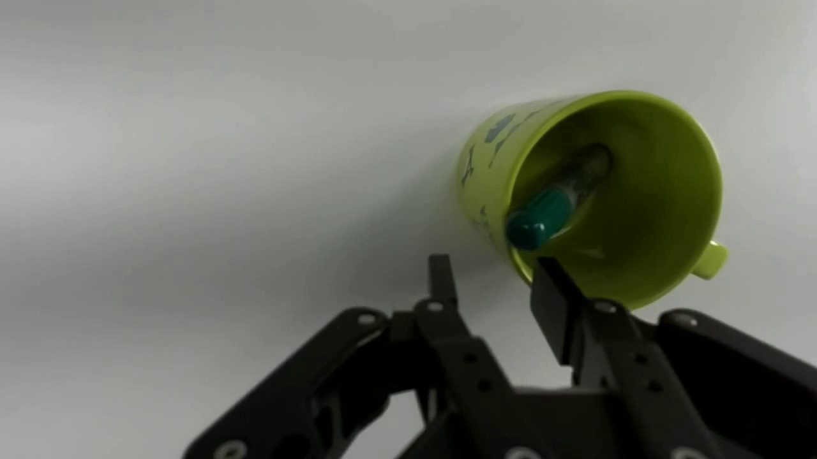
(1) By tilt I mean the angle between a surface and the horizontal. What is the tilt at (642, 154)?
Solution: 89 deg.
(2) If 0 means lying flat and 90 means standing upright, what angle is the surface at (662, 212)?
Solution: 89 deg.
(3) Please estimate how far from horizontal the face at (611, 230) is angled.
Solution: 87 deg.
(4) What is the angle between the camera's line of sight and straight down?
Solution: 14 deg.
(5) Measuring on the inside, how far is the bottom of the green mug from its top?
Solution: 9.0 cm.
